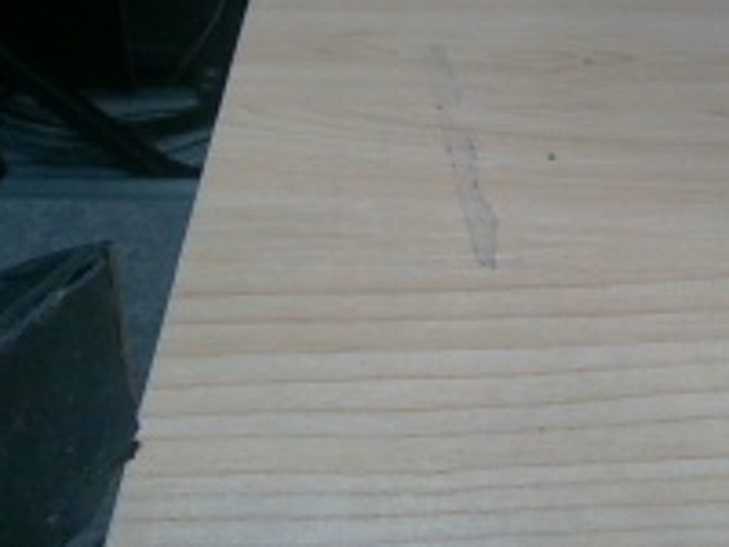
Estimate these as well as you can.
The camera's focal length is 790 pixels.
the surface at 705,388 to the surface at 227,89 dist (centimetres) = 19.9
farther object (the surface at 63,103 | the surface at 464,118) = surface at 63,103
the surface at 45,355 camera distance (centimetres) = 7.6
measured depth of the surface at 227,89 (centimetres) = 29.5
